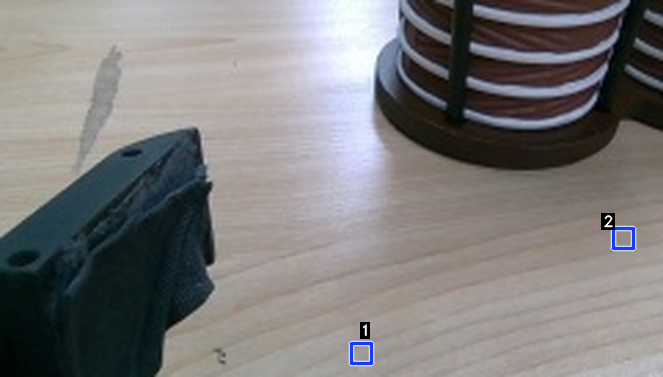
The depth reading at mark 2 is 19.0 cm.
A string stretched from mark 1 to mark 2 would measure 9.8 cm.
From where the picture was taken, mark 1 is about 16.0 cm away.
